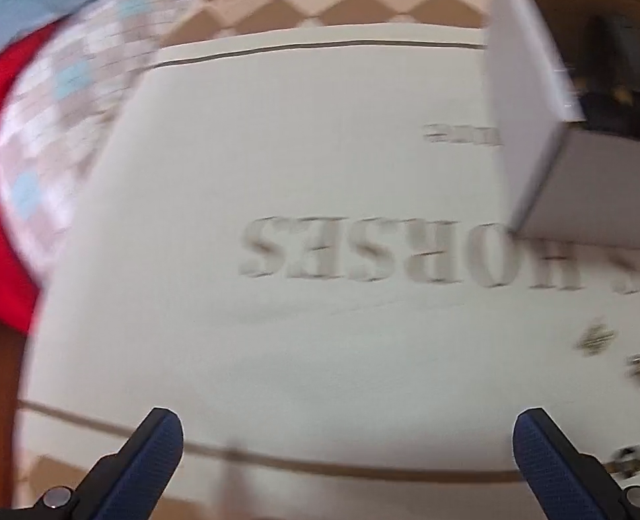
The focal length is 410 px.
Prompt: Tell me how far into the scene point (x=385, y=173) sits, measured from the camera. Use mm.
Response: It's about 179 mm away.

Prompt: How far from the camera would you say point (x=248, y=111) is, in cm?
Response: About 21.0 cm.

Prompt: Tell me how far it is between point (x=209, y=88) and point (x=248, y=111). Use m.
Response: Roughly 0.039 m in a straight line.

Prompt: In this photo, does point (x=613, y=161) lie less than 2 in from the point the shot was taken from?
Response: No

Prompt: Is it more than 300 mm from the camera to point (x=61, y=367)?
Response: No

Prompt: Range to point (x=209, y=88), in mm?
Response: 226 mm or so.

